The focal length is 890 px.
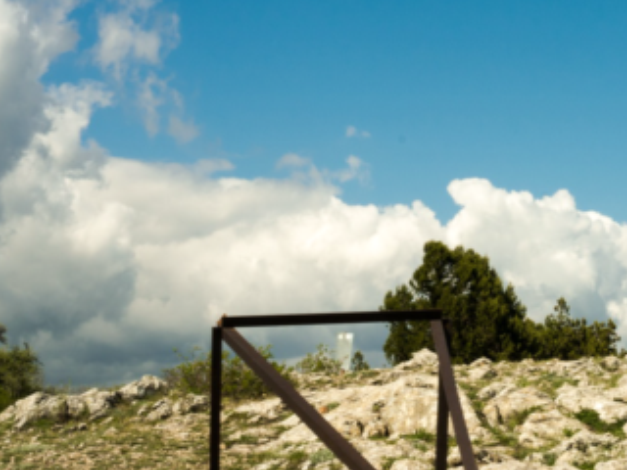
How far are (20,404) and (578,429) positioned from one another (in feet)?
47.8

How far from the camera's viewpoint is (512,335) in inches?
1485

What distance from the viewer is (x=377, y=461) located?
14.0 meters

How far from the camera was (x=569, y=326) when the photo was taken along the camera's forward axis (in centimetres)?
3935

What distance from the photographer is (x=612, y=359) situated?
70.5ft

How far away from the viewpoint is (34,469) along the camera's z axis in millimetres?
16907

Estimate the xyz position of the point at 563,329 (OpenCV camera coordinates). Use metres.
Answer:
(11.17, 4.22, 38.90)

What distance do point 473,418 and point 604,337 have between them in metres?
24.0

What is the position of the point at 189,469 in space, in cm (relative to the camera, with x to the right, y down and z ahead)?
(-197, 397, 1576)

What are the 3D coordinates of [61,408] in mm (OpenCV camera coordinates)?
(-5727, 4265, 23457)

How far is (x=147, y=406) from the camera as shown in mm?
23216

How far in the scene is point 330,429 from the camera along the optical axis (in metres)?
8.41

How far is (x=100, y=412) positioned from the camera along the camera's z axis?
23.4m

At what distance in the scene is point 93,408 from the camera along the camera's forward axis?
2343cm
